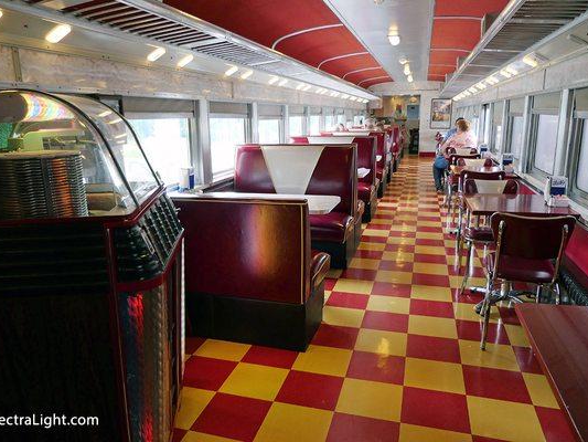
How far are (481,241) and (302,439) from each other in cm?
270

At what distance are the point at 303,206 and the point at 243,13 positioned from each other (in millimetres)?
2678

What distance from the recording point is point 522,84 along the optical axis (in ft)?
22.8

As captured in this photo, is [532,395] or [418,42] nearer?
[532,395]

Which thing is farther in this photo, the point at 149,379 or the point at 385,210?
the point at 385,210

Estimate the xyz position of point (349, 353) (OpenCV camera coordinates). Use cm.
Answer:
(39, 94, 329)

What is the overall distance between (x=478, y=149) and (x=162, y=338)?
933cm

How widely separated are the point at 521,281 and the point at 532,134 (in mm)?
4118

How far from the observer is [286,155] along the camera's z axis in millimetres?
5109

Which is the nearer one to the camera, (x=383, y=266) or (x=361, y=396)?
(x=361, y=396)

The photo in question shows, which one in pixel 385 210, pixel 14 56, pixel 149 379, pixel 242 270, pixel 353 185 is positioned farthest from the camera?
pixel 385 210

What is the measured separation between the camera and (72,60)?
120 inches

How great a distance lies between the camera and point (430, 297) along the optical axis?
4287 millimetres

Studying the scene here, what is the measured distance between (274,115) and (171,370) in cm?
646

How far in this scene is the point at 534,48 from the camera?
4.54 m

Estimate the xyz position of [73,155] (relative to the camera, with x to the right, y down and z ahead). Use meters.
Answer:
(-0.87, -0.26, 1.79)

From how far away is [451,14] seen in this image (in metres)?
5.48

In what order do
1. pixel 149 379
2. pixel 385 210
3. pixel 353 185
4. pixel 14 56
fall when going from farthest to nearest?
pixel 385 210 → pixel 353 185 → pixel 14 56 → pixel 149 379

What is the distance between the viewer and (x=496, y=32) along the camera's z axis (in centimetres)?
375

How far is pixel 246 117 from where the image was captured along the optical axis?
22.4 ft

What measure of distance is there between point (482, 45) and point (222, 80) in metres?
2.90

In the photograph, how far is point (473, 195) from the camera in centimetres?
477

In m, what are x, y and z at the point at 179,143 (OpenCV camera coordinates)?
(-1.28, -0.87, 5.10)
